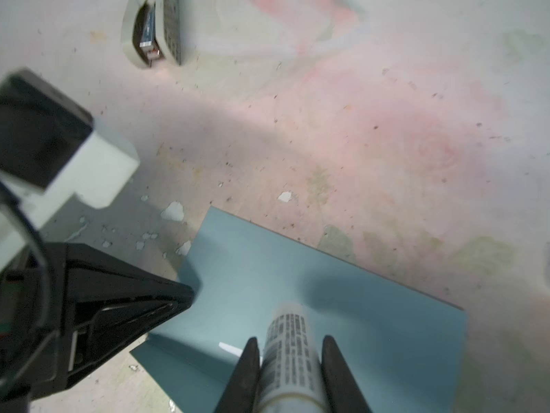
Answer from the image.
### Quick check: how far is the white glue stick @ 288,343 from the spot at 450,338? A rough figure will do.
15 cm.

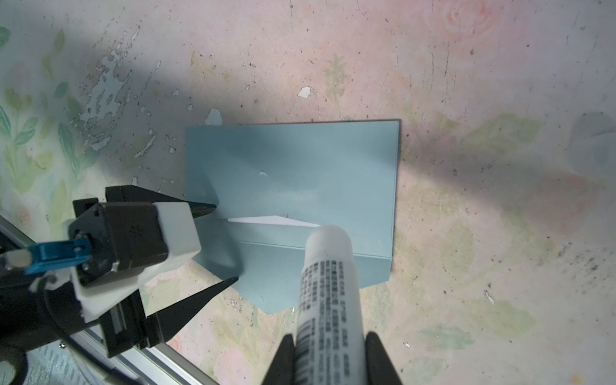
### Quick check: how far is the white glue stick @ 327,277 from the spot at 250,351? A rough figure will do.
23 cm.

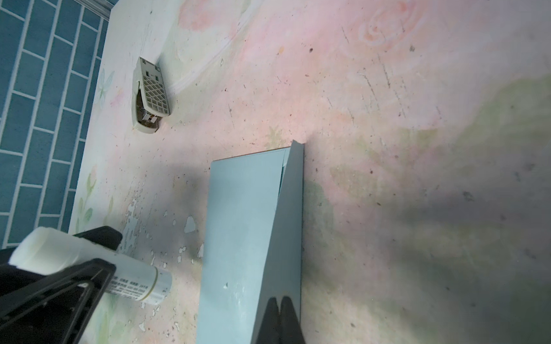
### Quick check: how far is the white glue stick @ 130,275 from the beige stapler @ 151,98? A rough figure will do.
22 cm.

